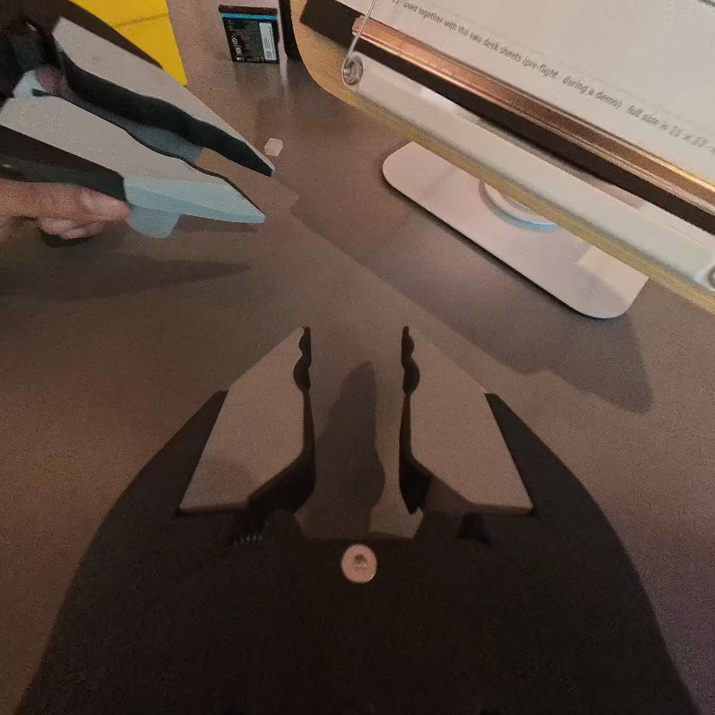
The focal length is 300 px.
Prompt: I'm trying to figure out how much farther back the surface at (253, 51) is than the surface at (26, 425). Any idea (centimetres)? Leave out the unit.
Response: 16.1

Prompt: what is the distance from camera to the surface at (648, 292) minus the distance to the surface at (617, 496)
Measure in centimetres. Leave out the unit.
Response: 6.4

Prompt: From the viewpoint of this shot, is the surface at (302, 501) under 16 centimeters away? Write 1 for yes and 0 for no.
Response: 1

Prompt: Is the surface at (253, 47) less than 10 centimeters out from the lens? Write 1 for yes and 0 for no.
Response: 0

